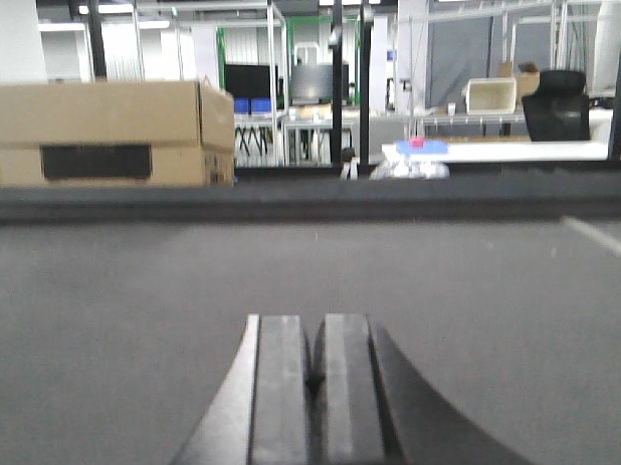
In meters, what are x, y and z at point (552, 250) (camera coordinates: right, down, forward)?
(0.385, 0.029, 0.799)

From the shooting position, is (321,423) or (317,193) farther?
(317,193)

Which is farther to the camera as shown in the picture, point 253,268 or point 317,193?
point 317,193

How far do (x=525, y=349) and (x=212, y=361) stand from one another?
0.317m

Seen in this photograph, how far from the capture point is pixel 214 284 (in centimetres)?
70.4

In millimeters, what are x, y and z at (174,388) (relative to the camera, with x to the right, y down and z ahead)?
(-126, 144, 465)

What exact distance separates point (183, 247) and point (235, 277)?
189 mm

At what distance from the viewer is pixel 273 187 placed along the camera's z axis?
1.011 metres

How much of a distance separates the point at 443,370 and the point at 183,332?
286 mm

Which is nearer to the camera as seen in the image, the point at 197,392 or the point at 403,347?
the point at 197,392

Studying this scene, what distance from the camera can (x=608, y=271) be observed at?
27.89 inches

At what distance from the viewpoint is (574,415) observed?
41.1cm

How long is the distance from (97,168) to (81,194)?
0.210 ft

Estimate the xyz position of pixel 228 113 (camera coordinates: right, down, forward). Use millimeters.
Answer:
(-195, -283, 1175)

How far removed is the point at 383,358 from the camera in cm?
10.3

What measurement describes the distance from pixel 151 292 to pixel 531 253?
1.896ft

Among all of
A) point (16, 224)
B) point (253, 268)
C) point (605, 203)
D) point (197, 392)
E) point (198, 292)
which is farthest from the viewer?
point (16, 224)

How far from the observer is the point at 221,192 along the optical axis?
1010 millimetres

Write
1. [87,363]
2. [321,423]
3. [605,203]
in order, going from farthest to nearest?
1. [605,203]
2. [87,363]
3. [321,423]

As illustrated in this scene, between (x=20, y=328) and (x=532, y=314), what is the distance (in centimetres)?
59.7

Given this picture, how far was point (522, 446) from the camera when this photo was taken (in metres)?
0.378

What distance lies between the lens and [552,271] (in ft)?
2.345

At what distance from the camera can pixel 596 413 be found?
41.3cm
